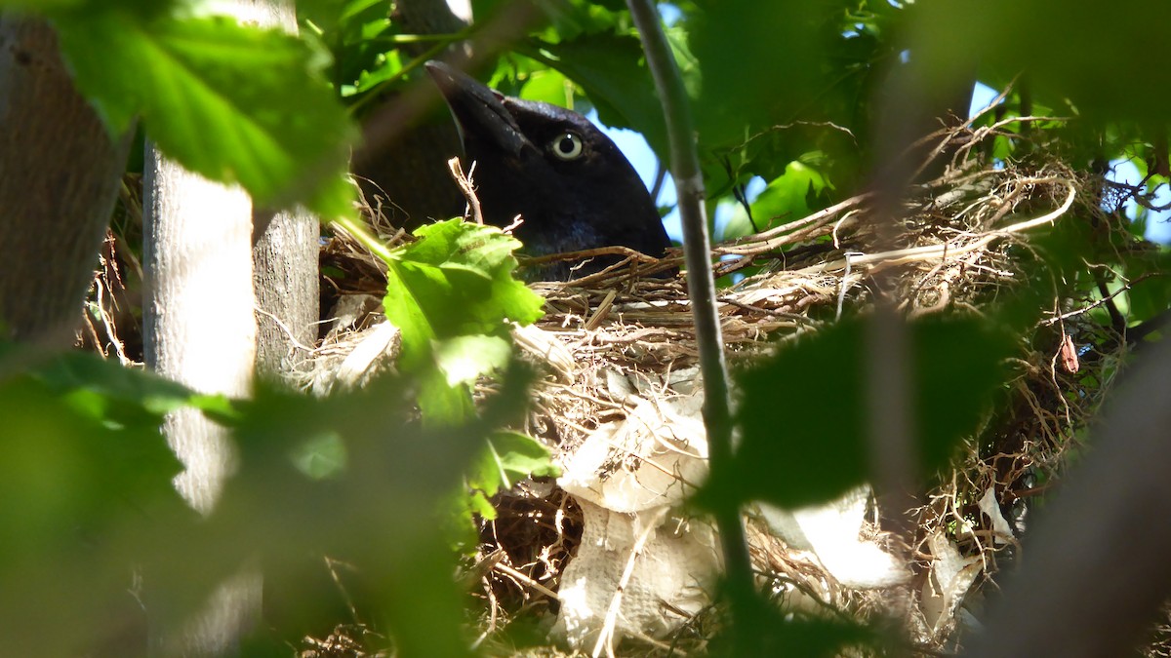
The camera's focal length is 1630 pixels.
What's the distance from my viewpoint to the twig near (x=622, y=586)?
~34 centimeters.

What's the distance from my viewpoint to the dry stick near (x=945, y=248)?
~41 centimeters.

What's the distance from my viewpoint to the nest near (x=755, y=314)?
~41 centimeters.

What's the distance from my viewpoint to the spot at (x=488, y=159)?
~52 centimeters.

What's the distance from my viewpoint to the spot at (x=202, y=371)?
~29 centimeters.

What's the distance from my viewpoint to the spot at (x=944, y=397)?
~19 centimeters.

